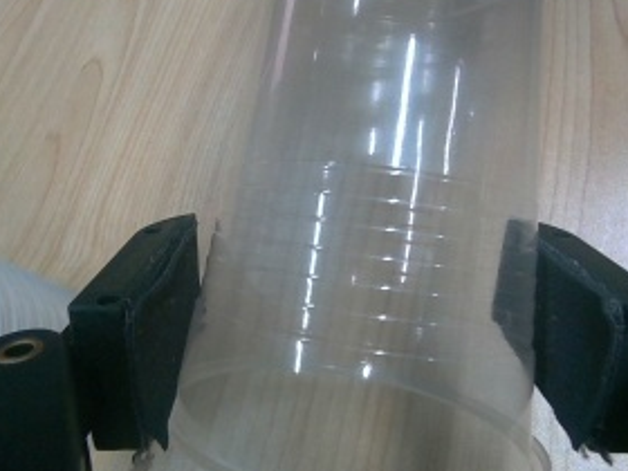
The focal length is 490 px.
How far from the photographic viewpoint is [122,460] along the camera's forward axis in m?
0.15

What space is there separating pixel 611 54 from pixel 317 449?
6.59 inches

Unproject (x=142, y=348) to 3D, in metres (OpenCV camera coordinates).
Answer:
(-0.026, 0.017, 0.072)

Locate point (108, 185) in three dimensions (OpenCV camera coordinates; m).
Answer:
(-0.085, -0.021, 0.199)

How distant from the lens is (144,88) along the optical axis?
0.705 ft

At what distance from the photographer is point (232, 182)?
18.3 cm

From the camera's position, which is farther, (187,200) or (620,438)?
(187,200)

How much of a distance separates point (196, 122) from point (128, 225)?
5.1 centimetres

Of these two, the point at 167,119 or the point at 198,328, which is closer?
the point at 198,328

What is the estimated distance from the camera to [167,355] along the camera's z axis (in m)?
0.08

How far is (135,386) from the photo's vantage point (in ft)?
0.23

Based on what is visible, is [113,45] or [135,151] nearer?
[135,151]

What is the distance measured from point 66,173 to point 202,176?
0.06m

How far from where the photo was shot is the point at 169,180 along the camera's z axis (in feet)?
0.63

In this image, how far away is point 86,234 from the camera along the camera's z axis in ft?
0.63

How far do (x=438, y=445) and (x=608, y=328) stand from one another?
0.250 feet

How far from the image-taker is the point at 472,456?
0.13 metres

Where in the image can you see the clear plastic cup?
[380,245]
